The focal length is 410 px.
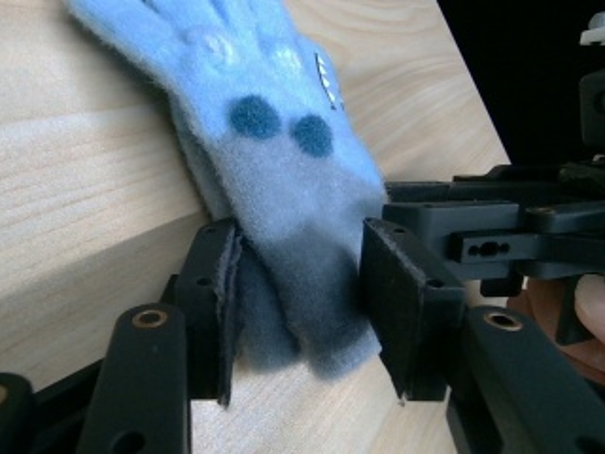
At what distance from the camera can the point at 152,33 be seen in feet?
0.296

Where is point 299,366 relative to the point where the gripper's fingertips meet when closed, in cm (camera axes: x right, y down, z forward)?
(0.0, 3.3, 0.7)

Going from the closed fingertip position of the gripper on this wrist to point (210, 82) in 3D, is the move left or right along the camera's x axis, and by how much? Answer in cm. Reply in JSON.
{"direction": "left", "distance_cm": 2.0}

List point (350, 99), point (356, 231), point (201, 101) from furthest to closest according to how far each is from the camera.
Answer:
point (350, 99)
point (356, 231)
point (201, 101)

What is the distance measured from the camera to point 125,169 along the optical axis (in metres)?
0.098

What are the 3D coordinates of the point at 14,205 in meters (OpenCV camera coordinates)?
(-0.058, -0.004, 0.077)

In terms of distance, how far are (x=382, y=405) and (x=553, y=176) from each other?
0.123m

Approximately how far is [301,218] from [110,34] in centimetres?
6.1

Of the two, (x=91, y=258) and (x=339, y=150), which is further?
(x=339, y=150)

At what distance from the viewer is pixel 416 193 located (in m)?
0.159

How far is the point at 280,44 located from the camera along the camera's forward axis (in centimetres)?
11.7

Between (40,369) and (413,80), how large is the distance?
0.829 feet

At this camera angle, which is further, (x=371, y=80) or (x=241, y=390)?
(x=371, y=80)

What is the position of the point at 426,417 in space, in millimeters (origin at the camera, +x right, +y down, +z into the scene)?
(47, 73, 162)

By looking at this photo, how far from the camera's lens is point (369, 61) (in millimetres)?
223

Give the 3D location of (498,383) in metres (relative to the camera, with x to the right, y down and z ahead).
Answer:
(0.025, 0.020, 0.054)

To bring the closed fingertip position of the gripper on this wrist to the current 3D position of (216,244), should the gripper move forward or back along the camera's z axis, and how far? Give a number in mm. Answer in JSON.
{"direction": "back", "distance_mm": 32}

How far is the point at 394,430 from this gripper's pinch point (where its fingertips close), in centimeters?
7.8

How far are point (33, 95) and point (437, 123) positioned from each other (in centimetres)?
23.9

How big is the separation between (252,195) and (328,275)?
0.084ft

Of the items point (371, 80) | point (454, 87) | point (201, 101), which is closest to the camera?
point (201, 101)

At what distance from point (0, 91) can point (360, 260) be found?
0.088m

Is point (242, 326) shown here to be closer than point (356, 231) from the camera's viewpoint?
Yes

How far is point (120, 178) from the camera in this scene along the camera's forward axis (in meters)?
0.096

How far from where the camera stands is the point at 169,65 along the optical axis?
3.45 inches

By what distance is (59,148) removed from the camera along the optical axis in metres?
0.087

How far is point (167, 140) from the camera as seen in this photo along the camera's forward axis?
0.360 ft
